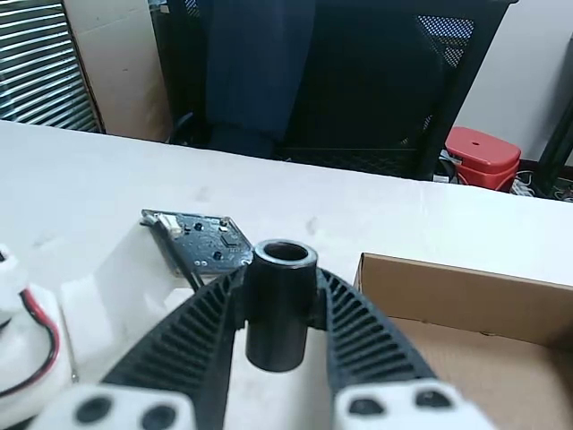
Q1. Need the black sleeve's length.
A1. around 4.1 centimeters

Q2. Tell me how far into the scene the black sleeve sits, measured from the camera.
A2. The camera is 11.8 centimeters from the black sleeve.

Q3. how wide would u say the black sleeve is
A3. I'd say 2.1 centimeters.

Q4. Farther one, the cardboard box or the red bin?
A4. The red bin is farther.

